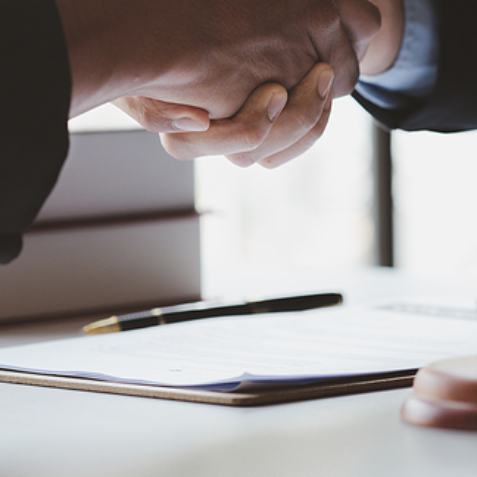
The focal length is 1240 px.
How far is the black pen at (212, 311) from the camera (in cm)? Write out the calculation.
Edge pixels: (85, 326), (342, 296)
Real span across the line of sight ≈ 21.0 cm
Span in the image = √((342 − 85)² + (326 − 296)²) = 259 px
Distance from the camera = focal length × real span / span in the image = 1240 × 21.0 / 259 = 100.5 cm
